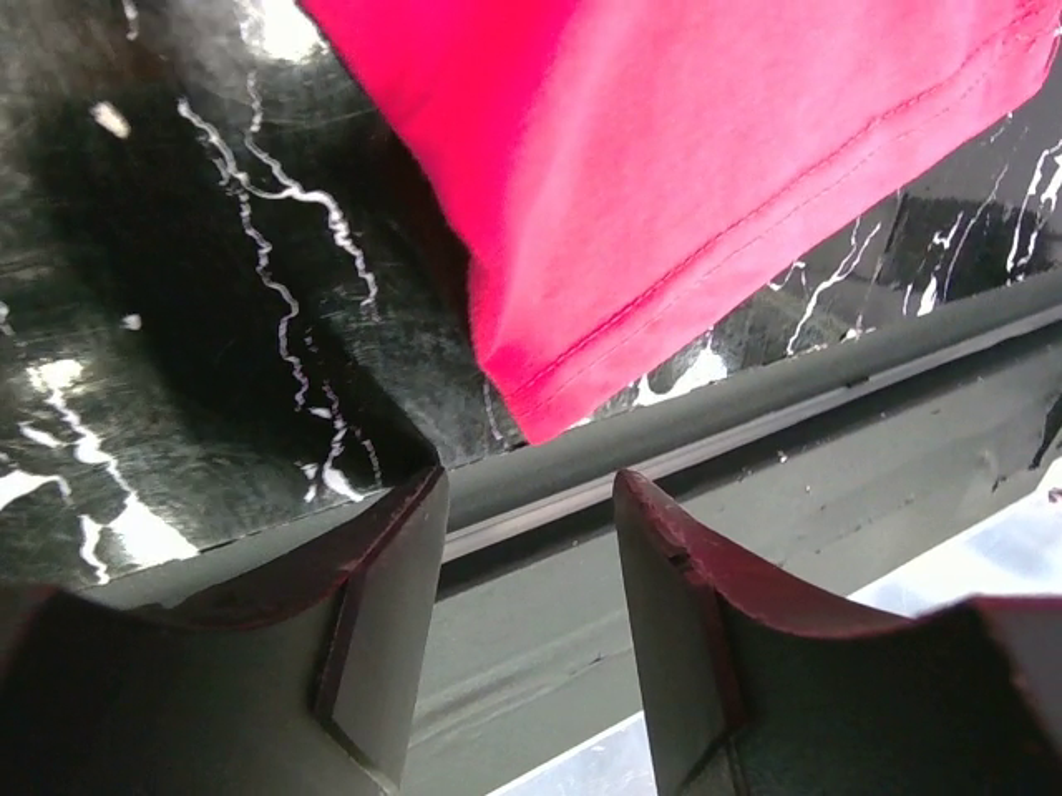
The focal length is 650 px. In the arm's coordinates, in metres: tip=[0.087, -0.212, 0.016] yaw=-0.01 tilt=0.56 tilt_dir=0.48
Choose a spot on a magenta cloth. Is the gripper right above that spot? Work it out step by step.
Magenta cloth: pixel (633, 158)
Going straight down, the gripper lands at: (504, 461)
Gap right in the image ≈ 0.026 m
Gap up in the image ≈ 0.068 m
Image right, in the arm's axes = (cos(yaw), sin(yaw)) = (cos(-0.01), sin(-0.01)) = (1.000, -0.010)
Image up, in the arm's axes = (-sin(yaw), cos(yaw)) = (0.010, 1.000)
Move = gap right · image right + gap up · image up = 0.026 · (1.000, -0.010) + 0.068 · (0.010, 1.000) = (0.027, 0.068) m
Target = tip + move = (0.087, -0.212) + (0.027, 0.068) = (0.114, -0.144) m
Distance to move = √(0.027² + 0.068²) = 0.073 m
Lined up (within 0.02 m)? 0.073 ≥ 0.02, so no
